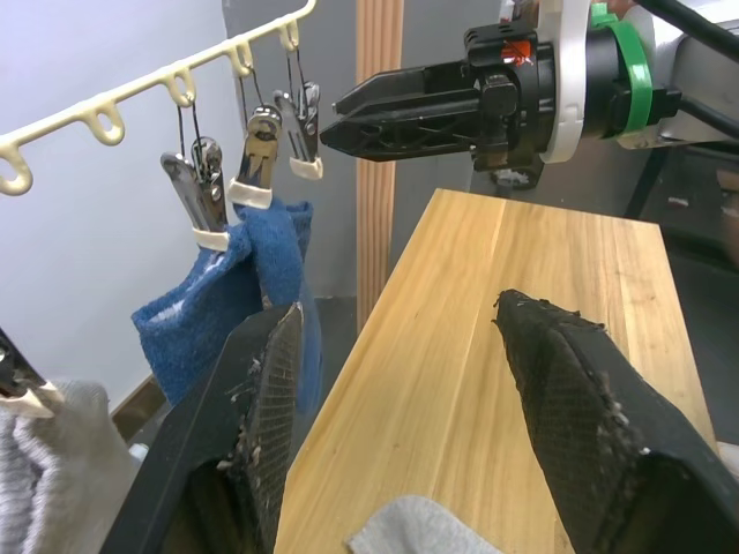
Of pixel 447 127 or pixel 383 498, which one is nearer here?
pixel 447 127

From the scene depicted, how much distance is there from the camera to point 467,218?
57.3 cm

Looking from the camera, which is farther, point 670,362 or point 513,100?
point 670,362

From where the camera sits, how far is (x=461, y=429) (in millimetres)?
345

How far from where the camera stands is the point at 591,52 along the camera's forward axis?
0.171 meters

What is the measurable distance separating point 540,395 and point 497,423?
290mm

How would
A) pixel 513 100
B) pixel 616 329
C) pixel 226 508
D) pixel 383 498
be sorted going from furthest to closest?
pixel 616 329, pixel 383 498, pixel 513 100, pixel 226 508

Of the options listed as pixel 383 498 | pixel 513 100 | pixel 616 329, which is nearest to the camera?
pixel 513 100

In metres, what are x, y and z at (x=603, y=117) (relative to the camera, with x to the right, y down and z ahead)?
(0.095, -0.064, 0.180)

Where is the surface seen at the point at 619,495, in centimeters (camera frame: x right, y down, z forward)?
(3.5, 3.0, 6.1)

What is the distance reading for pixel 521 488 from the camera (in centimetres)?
30.7

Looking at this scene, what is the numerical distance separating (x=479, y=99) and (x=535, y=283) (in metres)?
0.326

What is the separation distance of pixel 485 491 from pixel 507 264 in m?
0.256

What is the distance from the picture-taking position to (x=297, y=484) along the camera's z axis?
1.018 feet

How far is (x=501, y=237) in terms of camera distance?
1.761ft

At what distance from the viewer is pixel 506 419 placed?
351 millimetres

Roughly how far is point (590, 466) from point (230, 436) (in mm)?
52

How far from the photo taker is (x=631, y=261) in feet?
1.635

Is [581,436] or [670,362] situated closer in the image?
[581,436]

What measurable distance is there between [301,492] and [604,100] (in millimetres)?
287

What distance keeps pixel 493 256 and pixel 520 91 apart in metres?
0.345

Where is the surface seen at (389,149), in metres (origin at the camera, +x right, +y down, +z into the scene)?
(0.009, -0.053, 0.190)

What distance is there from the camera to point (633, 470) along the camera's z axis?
0.059m
